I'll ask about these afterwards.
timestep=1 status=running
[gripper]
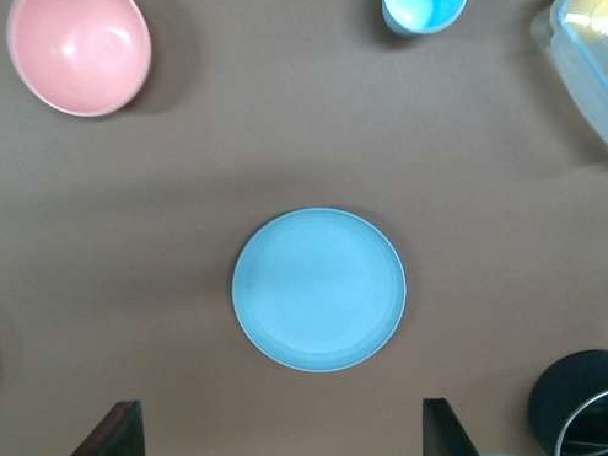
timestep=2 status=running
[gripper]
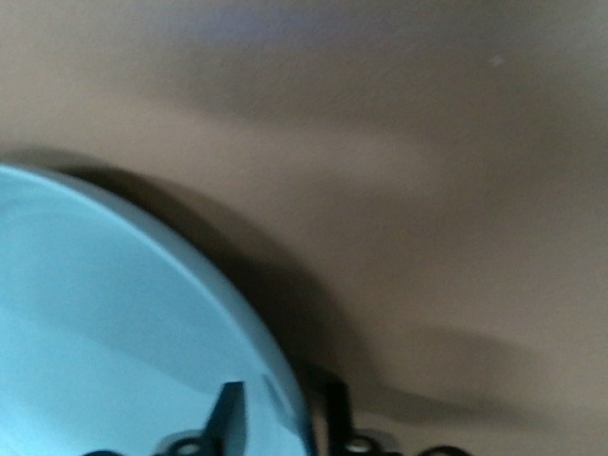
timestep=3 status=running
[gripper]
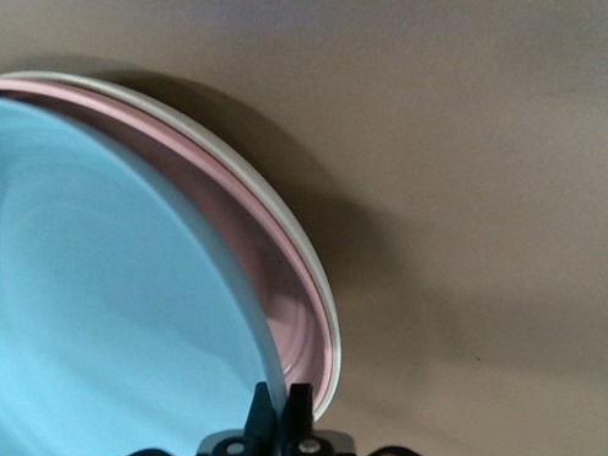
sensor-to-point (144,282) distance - 7.0 inches
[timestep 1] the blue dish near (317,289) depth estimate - 22.5 inches
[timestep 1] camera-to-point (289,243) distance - 22.0 inches
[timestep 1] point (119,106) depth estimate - 19.3 inches
